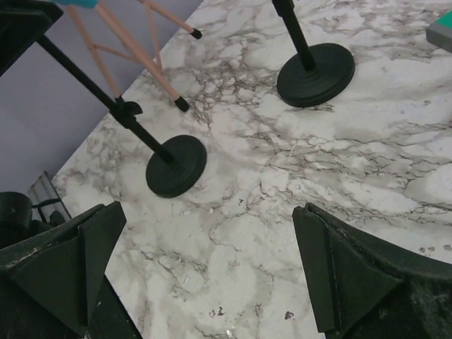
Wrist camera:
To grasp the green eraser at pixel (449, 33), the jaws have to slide right.
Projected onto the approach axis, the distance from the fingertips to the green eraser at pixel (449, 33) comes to 26.3 cm.
